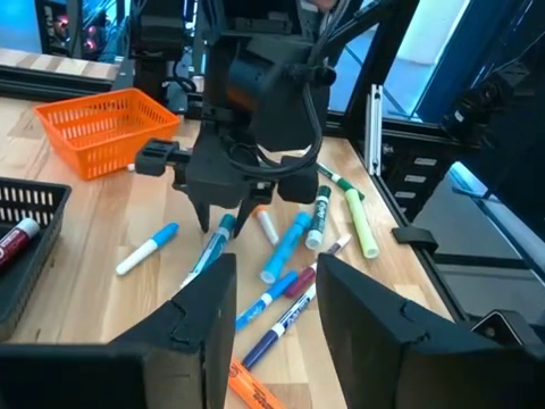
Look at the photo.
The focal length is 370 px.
Input: Can you estimate how far the spot at pixel (486, 18) is from the spot at pixel (13, 97) in cm?
Output: 283 centimeters
Input: Give the 3D distance separating the spot at pixel (432, 213) and the spot at pixel (391, 134). (Unit: cm)
Output: 158 centimeters
Input: For this image, determine the depth of the spot at pixel (432, 213). (Unit: cm)
Output: 212 centimeters
